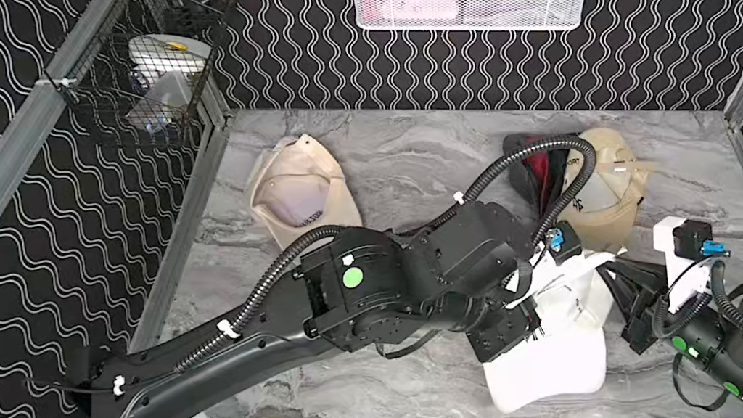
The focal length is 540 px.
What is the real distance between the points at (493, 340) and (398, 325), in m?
0.148
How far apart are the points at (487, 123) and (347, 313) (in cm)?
88.2
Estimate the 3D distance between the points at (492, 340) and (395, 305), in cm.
16.4
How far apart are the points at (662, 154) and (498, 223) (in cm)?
85.9
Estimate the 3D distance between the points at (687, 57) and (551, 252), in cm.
84.5
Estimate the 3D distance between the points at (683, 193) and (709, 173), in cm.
8.8
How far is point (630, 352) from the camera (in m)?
0.894
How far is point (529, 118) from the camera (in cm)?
122.6
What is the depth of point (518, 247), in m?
0.423
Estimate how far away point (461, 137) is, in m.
1.196
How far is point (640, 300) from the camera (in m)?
0.573
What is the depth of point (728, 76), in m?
1.192
